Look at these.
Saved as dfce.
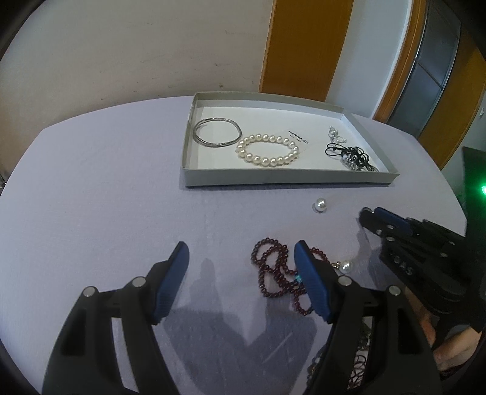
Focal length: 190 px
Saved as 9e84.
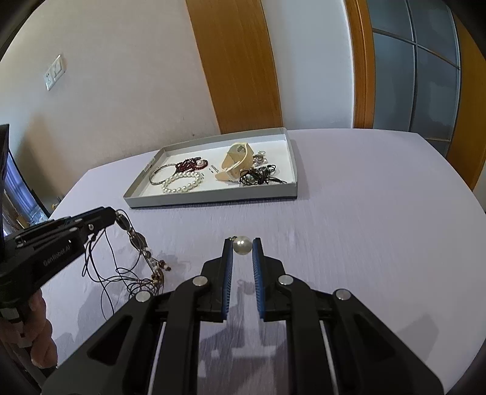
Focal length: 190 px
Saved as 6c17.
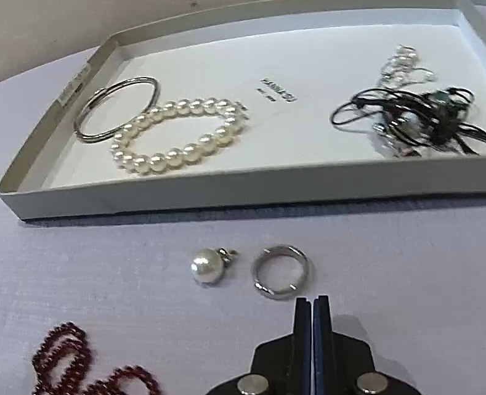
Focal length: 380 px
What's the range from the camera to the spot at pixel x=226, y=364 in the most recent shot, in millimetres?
Roughly 128 mm from the viewpoint.
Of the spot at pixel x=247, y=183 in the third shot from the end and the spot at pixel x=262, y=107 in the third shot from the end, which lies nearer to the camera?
Should be the spot at pixel x=247, y=183 in the third shot from the end.
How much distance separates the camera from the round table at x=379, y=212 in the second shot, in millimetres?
202 mm, roughly.
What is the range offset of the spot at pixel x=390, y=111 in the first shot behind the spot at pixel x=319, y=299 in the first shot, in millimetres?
My estimate is 323 mm.
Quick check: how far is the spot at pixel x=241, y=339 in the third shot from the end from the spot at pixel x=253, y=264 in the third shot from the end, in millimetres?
Estimated: 64 mm.
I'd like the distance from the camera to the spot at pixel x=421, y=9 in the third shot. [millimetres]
Depth: 250 mm.
